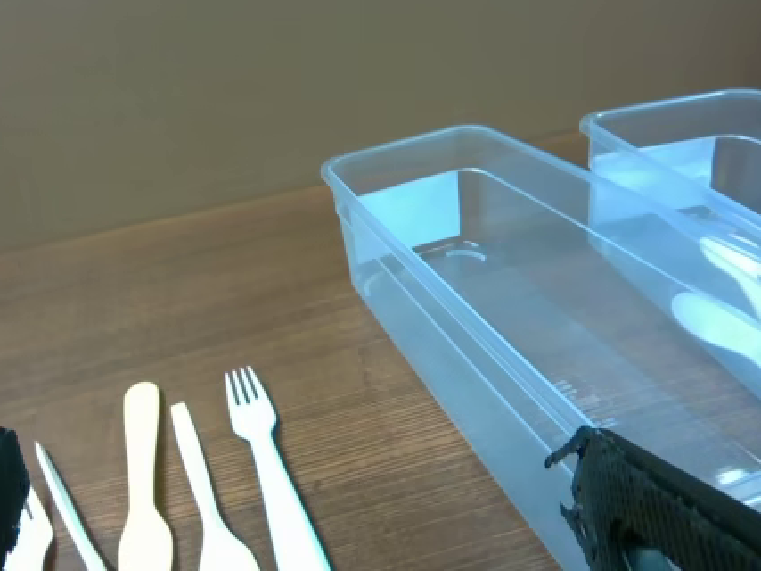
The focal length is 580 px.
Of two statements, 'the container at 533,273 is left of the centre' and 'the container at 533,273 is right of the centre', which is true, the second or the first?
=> The second
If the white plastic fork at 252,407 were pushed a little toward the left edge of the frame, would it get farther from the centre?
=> Yes
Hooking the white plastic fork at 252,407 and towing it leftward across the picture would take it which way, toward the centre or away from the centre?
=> Away from the centre
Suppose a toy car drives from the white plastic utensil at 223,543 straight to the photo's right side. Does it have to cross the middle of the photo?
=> Yes
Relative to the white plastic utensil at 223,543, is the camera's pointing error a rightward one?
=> Yes
